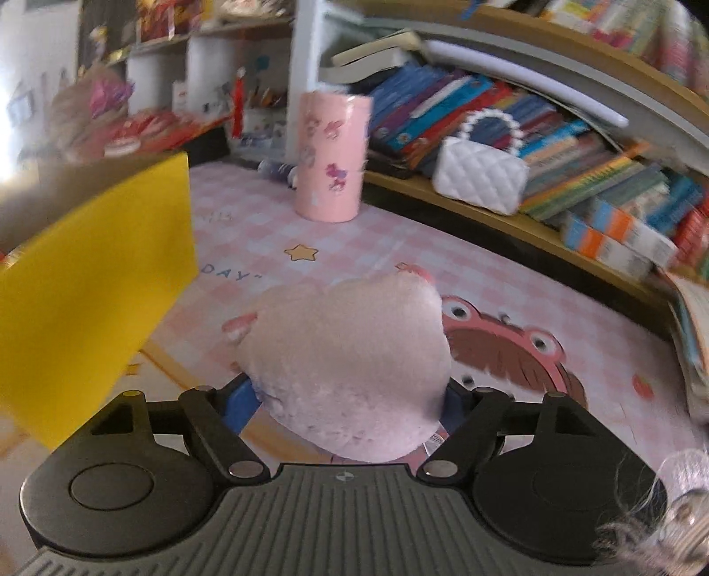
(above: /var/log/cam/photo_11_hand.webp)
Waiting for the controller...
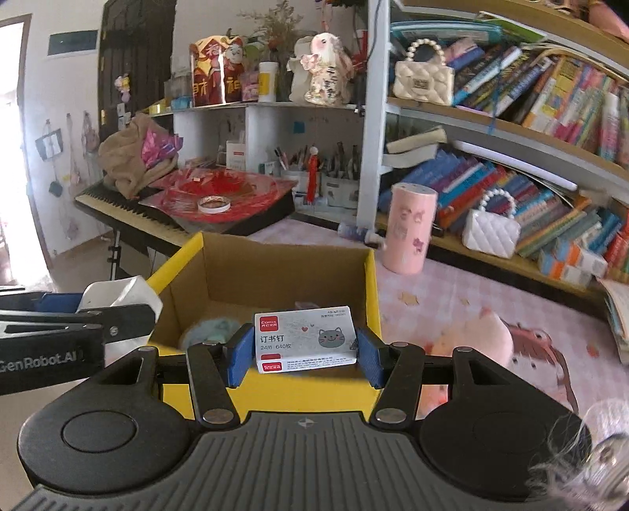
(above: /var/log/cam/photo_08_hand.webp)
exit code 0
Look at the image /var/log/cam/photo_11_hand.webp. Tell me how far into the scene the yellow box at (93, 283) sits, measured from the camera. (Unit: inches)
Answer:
6.1
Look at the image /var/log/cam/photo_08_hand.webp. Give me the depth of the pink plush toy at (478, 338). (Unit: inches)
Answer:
11.6
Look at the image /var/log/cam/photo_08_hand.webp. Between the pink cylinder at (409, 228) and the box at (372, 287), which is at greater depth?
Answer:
pink cylinder
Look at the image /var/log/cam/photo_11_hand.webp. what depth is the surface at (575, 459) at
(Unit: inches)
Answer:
2.0
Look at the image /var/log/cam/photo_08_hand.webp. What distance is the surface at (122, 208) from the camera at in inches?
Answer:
31.0
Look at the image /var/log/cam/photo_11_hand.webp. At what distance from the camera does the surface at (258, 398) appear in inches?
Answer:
4.6
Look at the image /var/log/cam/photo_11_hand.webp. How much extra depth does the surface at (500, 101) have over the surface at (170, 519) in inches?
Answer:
13.4
